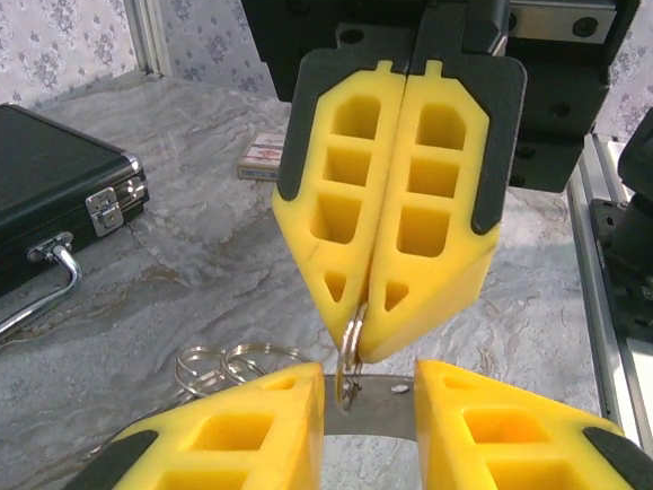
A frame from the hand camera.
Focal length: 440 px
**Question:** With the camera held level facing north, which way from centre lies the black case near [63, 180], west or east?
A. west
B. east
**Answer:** A

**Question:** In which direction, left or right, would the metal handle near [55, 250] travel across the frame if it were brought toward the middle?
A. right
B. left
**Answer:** A

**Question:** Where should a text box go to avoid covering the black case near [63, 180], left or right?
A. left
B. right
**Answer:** B

